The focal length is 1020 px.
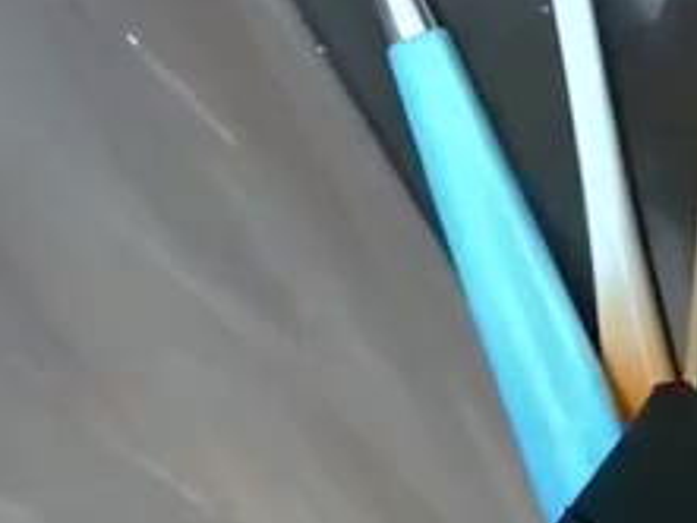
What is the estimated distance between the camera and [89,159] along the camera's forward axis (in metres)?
0.170

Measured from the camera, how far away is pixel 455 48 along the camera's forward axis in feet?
0.431

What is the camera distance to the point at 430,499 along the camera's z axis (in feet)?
0.553

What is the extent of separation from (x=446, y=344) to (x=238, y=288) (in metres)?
0.034

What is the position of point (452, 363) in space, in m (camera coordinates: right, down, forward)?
(0.016, 0.016, 0.158)

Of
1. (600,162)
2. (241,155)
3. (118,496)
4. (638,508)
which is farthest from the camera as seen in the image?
(118,496)

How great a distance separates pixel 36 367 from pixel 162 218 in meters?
0.040

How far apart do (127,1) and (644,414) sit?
101 mm

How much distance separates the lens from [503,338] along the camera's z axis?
5.08 inches

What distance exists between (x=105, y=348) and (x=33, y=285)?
15 mm

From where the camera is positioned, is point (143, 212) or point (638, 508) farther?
point (143, 212)

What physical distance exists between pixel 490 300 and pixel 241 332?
0.054 metres

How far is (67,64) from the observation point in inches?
6.53

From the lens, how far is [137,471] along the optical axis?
0.190m

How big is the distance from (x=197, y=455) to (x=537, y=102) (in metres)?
0.089

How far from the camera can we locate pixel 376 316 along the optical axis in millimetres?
160

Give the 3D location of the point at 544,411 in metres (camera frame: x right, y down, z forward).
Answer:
(0.024, 0.019, 0.126)

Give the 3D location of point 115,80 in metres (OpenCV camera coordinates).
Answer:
(-0.033, -0.027, 0.163)

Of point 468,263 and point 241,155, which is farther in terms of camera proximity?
point 241,155

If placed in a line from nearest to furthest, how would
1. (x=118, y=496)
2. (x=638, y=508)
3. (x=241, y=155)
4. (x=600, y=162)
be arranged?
(x=638, y=508)
(x=600, y=162)
(x=241, y=155)
(x=118, y=496)

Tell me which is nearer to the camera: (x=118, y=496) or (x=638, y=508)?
(x=638, y=508)

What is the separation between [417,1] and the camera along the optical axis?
0.131m

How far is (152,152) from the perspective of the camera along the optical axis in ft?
0.542
